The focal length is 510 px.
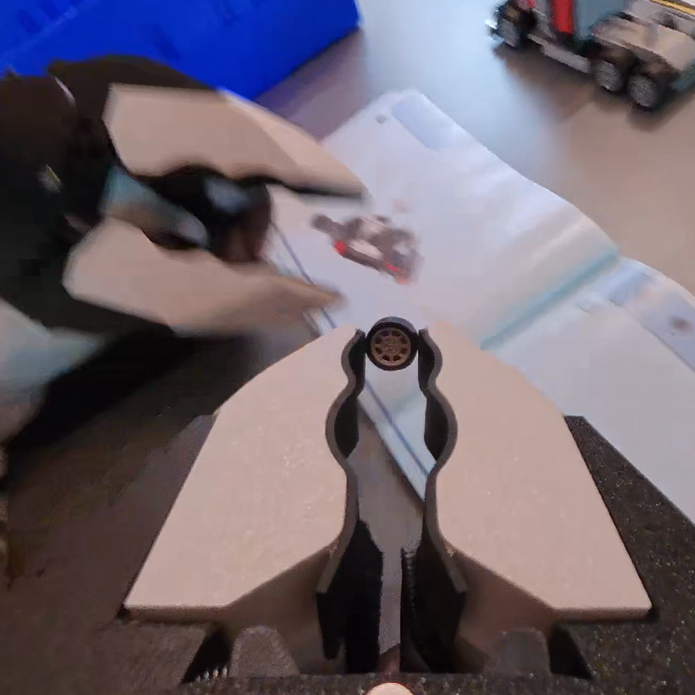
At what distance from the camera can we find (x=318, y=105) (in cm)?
36.8

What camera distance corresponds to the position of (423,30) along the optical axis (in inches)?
14.29

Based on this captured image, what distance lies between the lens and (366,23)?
0.399 meters

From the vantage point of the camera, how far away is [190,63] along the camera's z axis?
0.369 m

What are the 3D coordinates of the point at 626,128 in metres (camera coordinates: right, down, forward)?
(0.140, -0.108, 0.244)

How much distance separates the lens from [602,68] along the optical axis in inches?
9.96

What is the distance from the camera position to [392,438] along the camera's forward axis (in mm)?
209

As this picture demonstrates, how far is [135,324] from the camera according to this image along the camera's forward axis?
175mm

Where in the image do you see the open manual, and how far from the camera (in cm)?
[549, 228], 22.8 cm

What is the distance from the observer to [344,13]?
0.385 metres

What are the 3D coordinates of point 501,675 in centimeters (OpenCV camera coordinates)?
(1.7, 3.5, 5.2)
